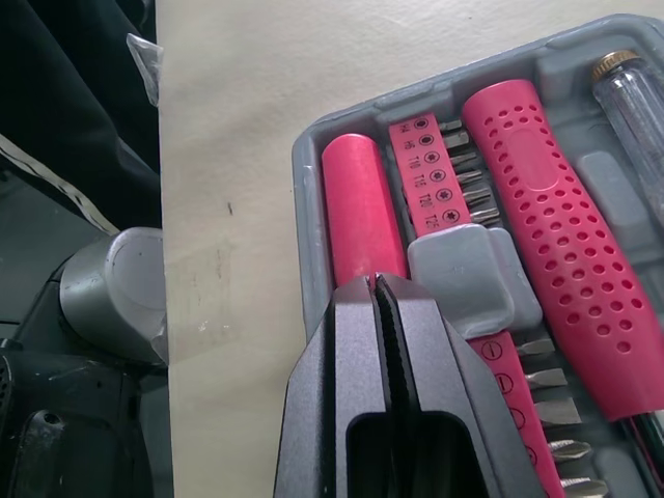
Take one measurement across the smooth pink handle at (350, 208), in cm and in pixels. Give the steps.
Real size ≈ 2.0 cm
Edges: (327, 212), (391, 203)
Size in pixels = sqrt((391 - 327)^2 + (212 - 203)^2) = 65 px
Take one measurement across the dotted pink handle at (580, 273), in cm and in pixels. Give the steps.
Real size ≈ 9.8 cm
Edges: (494, 86), (644, 411)
Size in pixels = sqrt((644 - 494)^2 + (411 - 86)^2) = 358 px
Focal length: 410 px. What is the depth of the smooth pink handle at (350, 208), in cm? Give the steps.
Depth = focal length * real size / size in pixels = 410 * 2.0 / 65 = 12.6 cm
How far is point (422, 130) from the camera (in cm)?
13.6
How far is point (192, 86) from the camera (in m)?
0.22
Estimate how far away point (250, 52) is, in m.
0.22
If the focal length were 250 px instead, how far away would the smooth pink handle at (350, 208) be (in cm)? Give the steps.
Depth = focal length * real size / size in pixels = 250 * 2.0 / 65 = 7.7 cm
